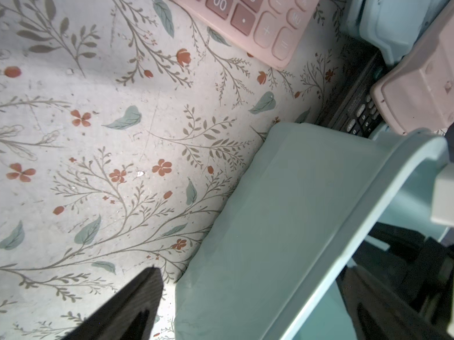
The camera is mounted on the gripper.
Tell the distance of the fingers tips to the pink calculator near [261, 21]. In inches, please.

6.9 in

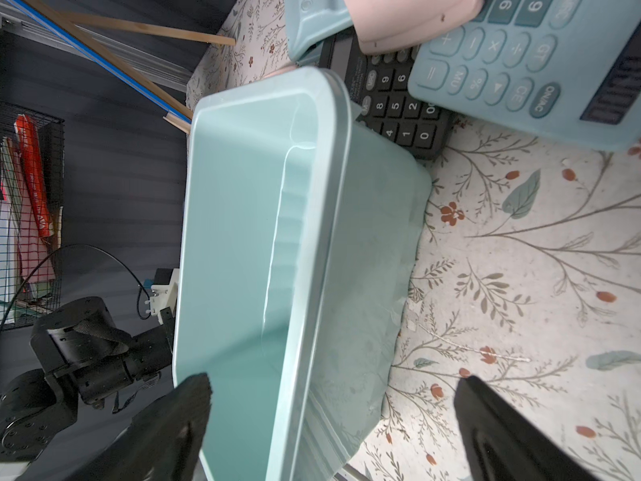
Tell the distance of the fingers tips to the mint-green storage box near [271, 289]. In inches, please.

10.7 in

